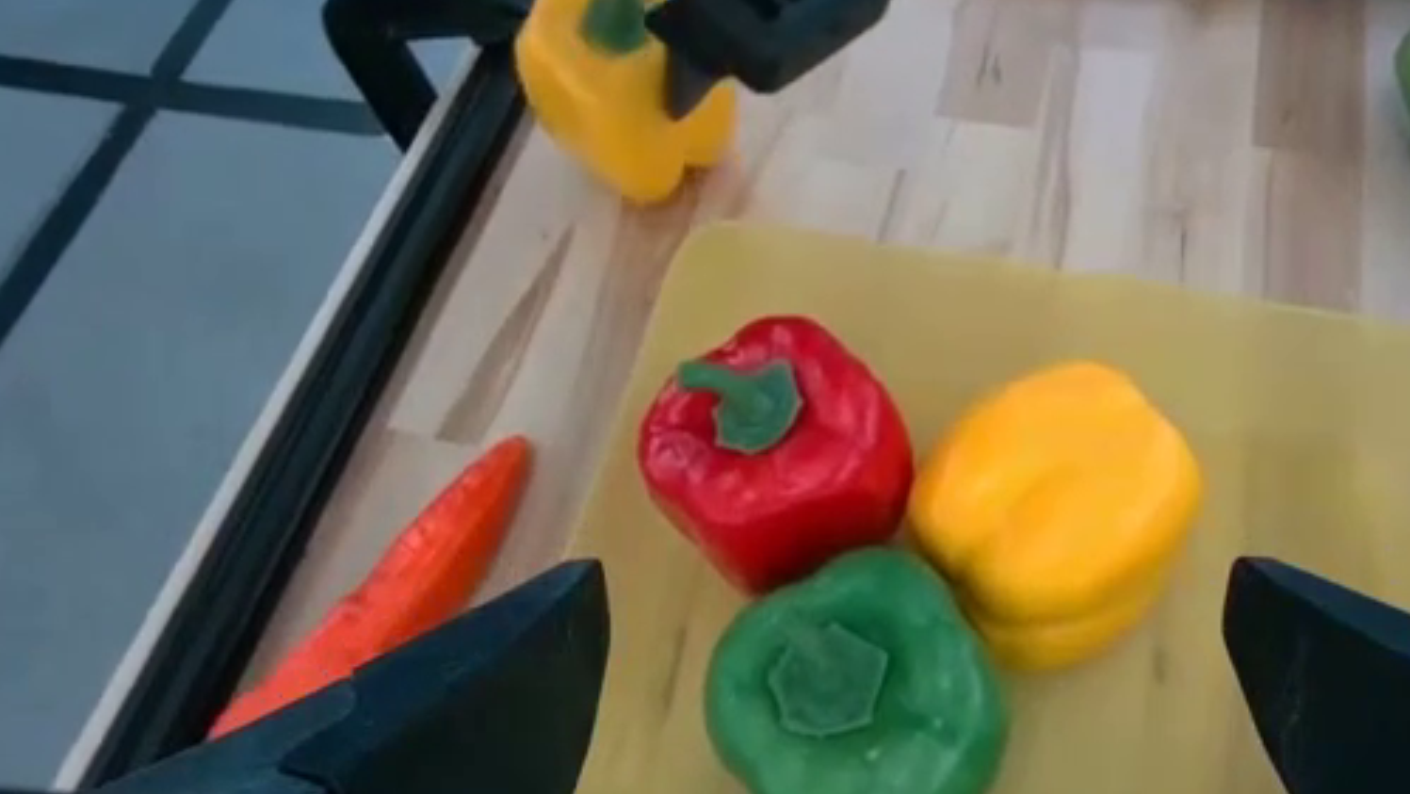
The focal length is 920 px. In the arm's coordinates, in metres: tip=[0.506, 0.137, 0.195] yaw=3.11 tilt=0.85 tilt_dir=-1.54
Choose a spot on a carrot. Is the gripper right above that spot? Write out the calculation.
Carrot: pixel (385, 594)
Going straight down, the gripper lands at: (919, 771)
Offset right in the picture ≈ -0.171 m
Offset up in the picture ≈ 0.065 m
Picture right, in the arm's axes = (cos(yaw), sin(yaw)) = (cos(3.11), sin(3.11)) = (-1.000, 0.032)
Picture up, in the arm's axes = (-sin(yaw), cos(yaw)) = (-0.032, -1.000)
Move = offset right × picture right + offset up × picture up = -0.171 × (-1.000, 0.032) + 0.065 × (-0.032, -1.000) = (0.169, -0.070) m
Goal = tip + move = (0.506, 0.137) + (0.169, -0.070) = (0.675, 0.067) m
Distance to move = √(0.169² + (-0.070)²) = 0.183 m
Lined up (within 0.02 m)? 0.183 ≥ 0.02, so no
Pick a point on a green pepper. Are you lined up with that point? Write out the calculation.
Green pepper: pixel (849, 699)
Going straight down, the gripper lands at: (919, 771)
Offset right in the picture ≈ -0.017 m
Offset up in the picture ≈ 0.016 m
Picture right, in the arm's axes = (cos(yaw), sin(yaw)) = (cos(3.11), sin(3.11)) = (-1.000, 0.032)
Picture up, in the arm's axes = (-sin(yaw), cos(yaw)) = (-0.032, -1.000)
Move = offset right × picture right + offset up × picture up = -0.017 × (-1.000, 0.032) + 0.016 × (-0.032, -1.000) = (0.016, -0.017) m
Goal = tip + move = (0.506, 0.137) + (0.016, -0.017) = (0.522, 0.120) m
Distance to move = √(0.016² + (-0.017)²) = 0.023 m
Lined up (within 0.02 m)? 0.023 ≥ 0.02, so no
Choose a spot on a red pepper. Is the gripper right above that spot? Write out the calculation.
Red pepper: pixel (767, 450)
Going straight down, the gripper lands at: (919, 771)
Offset right in the picture ≈ -0.038 m
Offset up in the picture ≈ 0.083 m
Picture right, in the arm's axes = (cos(yaw), sin(yaw)) = (cos(3.11), sin(3.11)) = (-1.000, 0.032)
Picture up, in the arm's axes = (-sin(yaw), cos(yaw)) = (-0.032, -1.000)
Move = offset right × picture right + offset up × picture up = -0.038 × (-1.000, 0.032) + 0.083 × (-0.032, -1.000) = (0.035, -0.084) m
Goal = tip + move = (0.506, 0.137) + (0.035, -0.084) = (0.541, 0.053) m
Distance to move = √(0.035² + (-0.084)²) = 0.091 m
Lined up (within 0.02 m)? 0.091 ≥ 0.02, so no
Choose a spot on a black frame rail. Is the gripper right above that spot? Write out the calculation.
Black frame rail: pixel (405, 267)
Going straight down, the gripper lands at: (919, 771)
Offset right in the picture ≈ -0.200 m
Offset up in the picture ≈ 0.208 m
Picture right, in the arm's axes = (cos(yaw), sin(yaw)) = (cos(3.11), sin(3.11)) = (-1.000, 0.032)
Picture up, in the arm's axes = (-sin(yaw), cos(yaw)) = (-0.032, -1.000)
Move = offset right × picture right + offset up × picture up = -0.200 × (-1.000, 0.032) + 0.208 × (-0.032, -1.000) = (0.193, -0.214) m
Goal = tip + move = (0.506, 0.137) + (0.193, -0.214) = (0.699, -0.077) m
Distance to move = √(0.193² + (-0.214)²) = 0.288 m
Lined up (within 0.02 m)? 0.288 ≥ 0.02, so no
